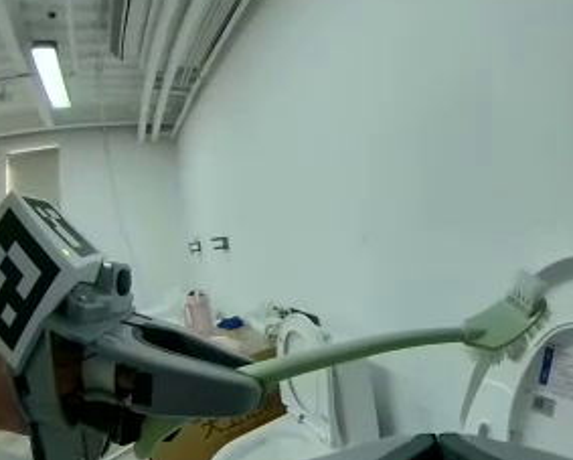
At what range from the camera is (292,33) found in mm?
1528

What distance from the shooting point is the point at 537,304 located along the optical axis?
0.216m

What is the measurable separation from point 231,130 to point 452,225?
1.971 m

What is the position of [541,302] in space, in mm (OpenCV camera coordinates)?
(237, 65, 216)

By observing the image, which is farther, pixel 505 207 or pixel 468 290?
pixel 468 290

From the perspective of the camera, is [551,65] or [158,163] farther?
[158,163]

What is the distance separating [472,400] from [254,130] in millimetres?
1848

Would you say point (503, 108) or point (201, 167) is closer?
point (503, 108)

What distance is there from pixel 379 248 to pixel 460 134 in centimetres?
44.7

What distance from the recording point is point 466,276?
26.14 inches

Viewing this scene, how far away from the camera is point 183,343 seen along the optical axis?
240 millimetres

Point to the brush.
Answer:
(385, 347)

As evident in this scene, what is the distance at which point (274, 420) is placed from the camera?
3.800 feet

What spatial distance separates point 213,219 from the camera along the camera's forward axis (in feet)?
9.779

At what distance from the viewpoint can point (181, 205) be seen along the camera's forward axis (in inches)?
182.68

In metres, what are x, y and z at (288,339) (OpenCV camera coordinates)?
(-0.009, 0.398, 1.134)

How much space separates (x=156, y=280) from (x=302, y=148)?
3.665 m

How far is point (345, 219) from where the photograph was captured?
3.764 ft
